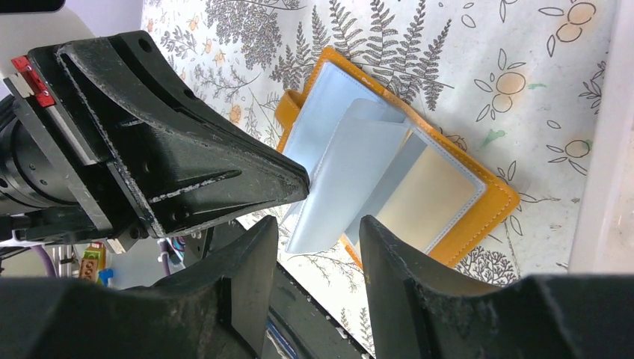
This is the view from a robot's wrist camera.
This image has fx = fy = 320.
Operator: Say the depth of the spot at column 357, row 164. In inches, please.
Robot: around 6.9 in
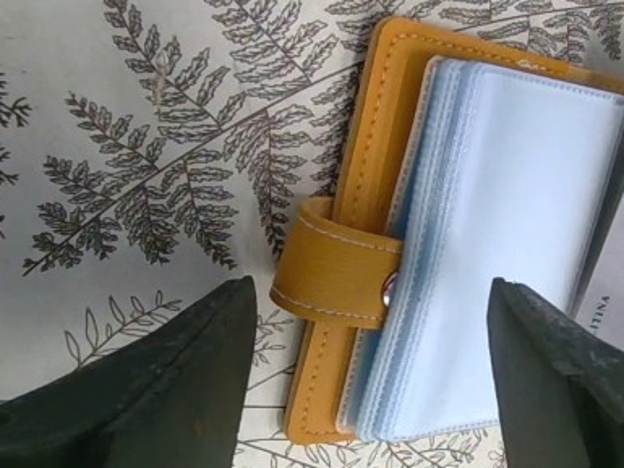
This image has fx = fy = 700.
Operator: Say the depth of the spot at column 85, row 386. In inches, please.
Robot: around 3.6 in
